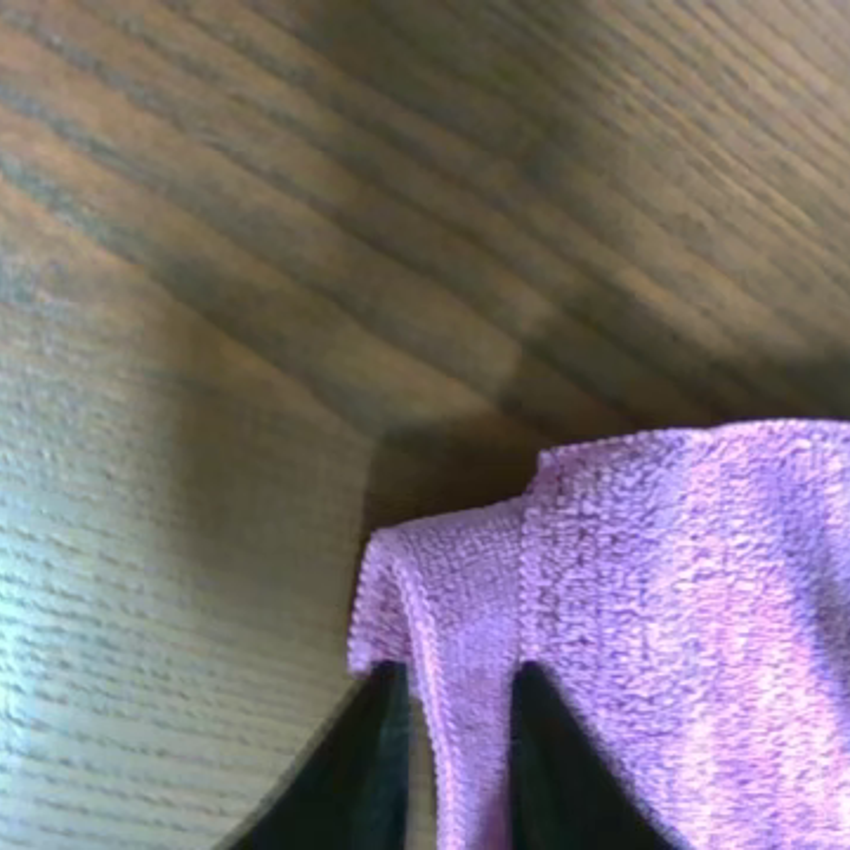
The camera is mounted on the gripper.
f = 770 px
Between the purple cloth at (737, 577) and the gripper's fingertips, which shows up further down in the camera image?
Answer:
The gripper's fingertips
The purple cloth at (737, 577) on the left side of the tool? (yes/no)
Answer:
No
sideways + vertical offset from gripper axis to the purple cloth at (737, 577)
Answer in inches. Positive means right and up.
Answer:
[2.4, -1.0]
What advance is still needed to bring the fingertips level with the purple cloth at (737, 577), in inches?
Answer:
2.3
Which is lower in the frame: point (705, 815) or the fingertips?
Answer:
Point (705, 815)
